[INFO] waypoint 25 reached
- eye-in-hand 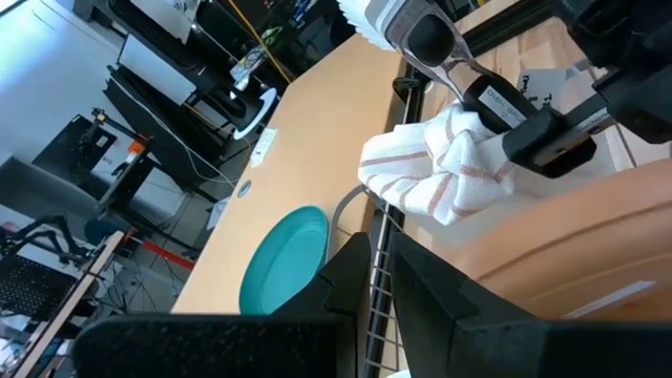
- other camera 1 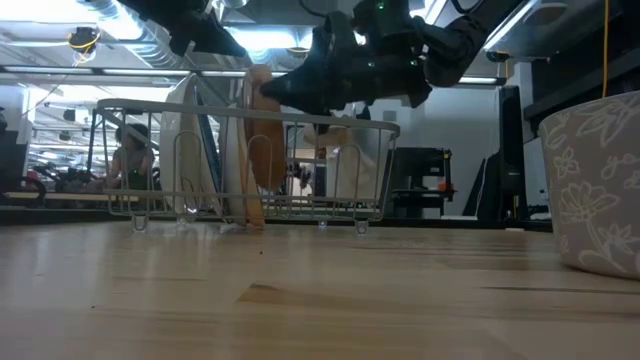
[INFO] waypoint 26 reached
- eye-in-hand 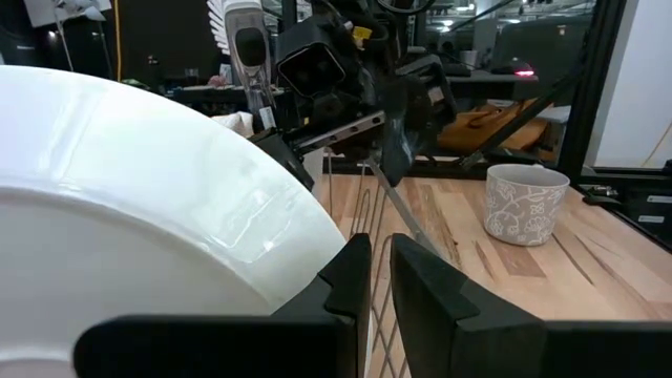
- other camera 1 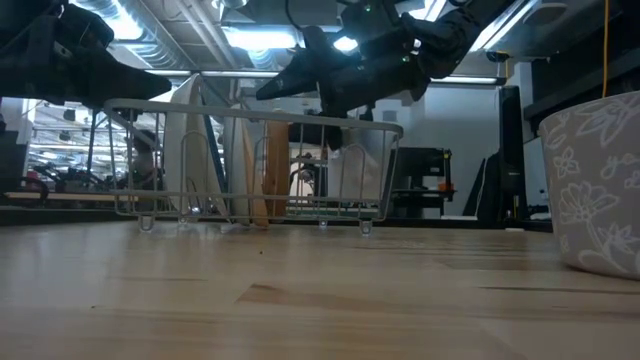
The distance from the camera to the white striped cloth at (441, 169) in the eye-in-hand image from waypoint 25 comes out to 27 cm.
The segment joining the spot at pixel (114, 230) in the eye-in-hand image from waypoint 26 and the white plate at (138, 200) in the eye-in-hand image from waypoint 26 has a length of 1 cm.
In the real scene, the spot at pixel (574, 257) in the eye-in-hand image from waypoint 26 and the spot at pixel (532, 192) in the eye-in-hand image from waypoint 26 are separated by 10 cm, point to point.
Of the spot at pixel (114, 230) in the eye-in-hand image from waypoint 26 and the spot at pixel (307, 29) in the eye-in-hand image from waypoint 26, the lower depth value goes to the spot at pixel (114, 230) in the eye-in-hand image from waypoint 26.
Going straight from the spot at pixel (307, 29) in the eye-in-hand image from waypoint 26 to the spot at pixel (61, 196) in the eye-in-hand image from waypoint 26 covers 21 cm.
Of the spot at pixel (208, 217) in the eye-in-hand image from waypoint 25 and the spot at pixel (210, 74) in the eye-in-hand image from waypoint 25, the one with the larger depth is the spot at pixel (208, 217) in the eye-in-hand image from waypoint 25.
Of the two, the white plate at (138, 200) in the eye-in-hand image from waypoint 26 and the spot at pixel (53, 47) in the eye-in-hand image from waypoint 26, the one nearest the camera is the white plate at (138, 200) in the eye-in-hand image from waypoint 26.
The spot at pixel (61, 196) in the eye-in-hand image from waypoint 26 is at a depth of 9 cm.
